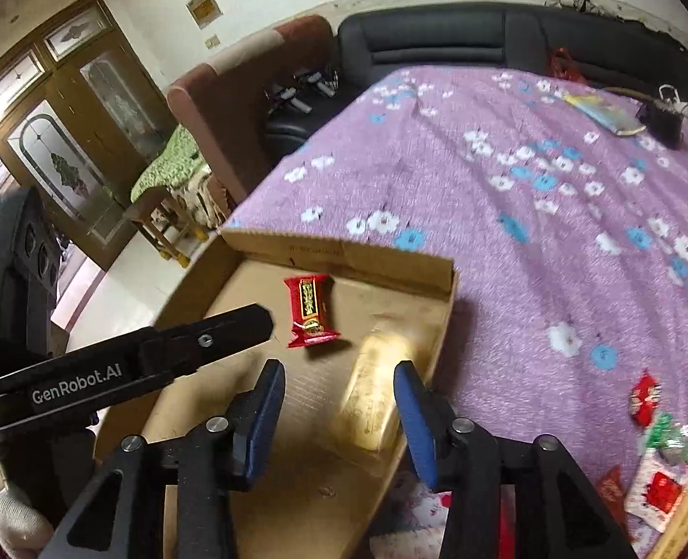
camera range gap the spot at pixel x=377, y=104 over the spot at pixel x=483, y=217 = 179 mm
the spot at pixel x=571, y=344 camera distance = 138 mm
distance the spot at pixel x=377, y=104 to the spot at pixel x=379, y=351 = 375 mm
the spot at pixel x=235, y=251 camera distance = 266 mm
